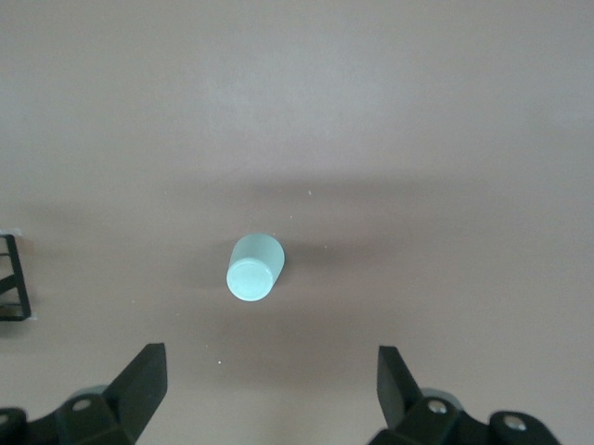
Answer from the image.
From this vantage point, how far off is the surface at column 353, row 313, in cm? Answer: 53.5 cm
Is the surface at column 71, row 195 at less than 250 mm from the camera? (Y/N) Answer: N
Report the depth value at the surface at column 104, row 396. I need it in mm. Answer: 112 mm
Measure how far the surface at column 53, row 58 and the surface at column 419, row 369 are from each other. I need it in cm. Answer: 67.4 cm
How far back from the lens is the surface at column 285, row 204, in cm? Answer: 49.7 cm
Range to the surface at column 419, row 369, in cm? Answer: 55.5 cm
